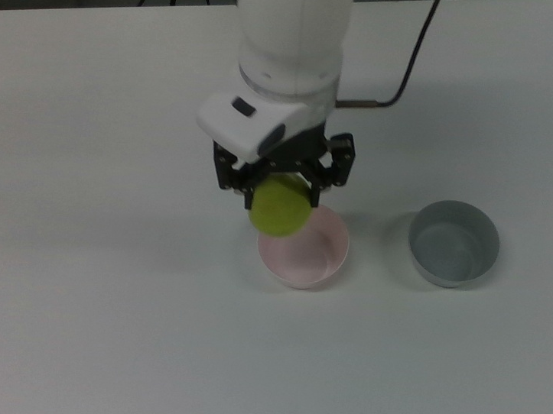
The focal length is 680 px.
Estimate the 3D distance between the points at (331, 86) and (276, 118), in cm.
5.4
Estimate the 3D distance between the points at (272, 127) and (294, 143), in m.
0.06
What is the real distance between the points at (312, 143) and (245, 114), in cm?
8.9
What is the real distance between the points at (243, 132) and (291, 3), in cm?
12.0
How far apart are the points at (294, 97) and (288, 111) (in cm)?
1.3
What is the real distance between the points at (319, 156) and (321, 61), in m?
0.16
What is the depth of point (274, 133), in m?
0.56
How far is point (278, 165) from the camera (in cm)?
68.9
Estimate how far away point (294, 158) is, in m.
0.64
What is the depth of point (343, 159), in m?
0.69
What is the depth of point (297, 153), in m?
0.63
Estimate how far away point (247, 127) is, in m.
0.56
